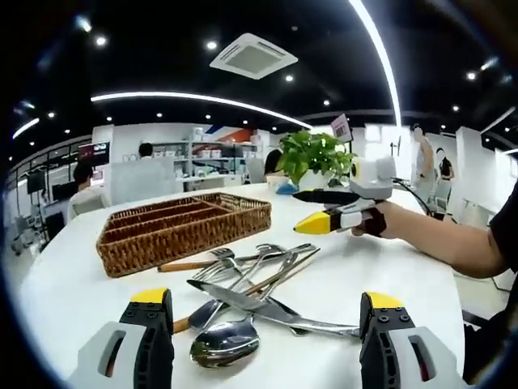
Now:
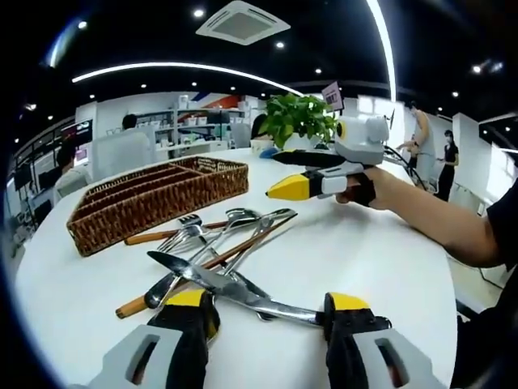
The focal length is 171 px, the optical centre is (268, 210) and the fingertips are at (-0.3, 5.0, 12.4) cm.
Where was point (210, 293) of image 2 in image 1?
[250, 315]
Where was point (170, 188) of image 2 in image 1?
[202, 223]
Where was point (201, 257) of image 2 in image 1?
[239, 286]
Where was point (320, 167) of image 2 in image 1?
[338, 204]
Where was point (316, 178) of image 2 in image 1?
[336, 215]
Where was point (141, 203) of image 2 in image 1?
[175, 234]
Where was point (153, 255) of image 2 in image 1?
[193, 283]
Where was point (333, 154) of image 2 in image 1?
[349, 192]
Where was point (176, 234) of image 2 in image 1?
[211, 265]
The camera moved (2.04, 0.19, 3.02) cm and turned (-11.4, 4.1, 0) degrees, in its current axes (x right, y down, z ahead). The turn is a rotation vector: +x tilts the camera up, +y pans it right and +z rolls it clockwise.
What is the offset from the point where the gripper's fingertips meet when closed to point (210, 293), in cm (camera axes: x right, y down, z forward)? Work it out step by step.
In image 1: (250, 315)
Lens distortion: too large to triangulate
Depth by eye: about 11.9 cm
Right of the camera: about -4.6 cm
Down from the camera: about 6.7 cm
Offset = (right, down, depth) - fingertips = (-4.6, 6.7, 11.9) - (-0.3, 5.0, 12.4) = (-4.3, 1.7, -0.5) cm
Is that point where the fingertips would close? maybe
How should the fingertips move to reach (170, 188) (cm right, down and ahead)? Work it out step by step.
In image 1: (202, 223)
Lens distortion: too large to triangulate
Depth by eye: about 21.6 cm
Right of the camera: about -14.1 cm
Down from the camera: about -3.1 cm
Offset = (right, down, depth) - fingertips = (-14.1, -3.1, 21.6) - (-0.3, 5.0, 12.4) = (-13.8, -8.1, 9.2) cm
Is that point where the fingertips would close? no
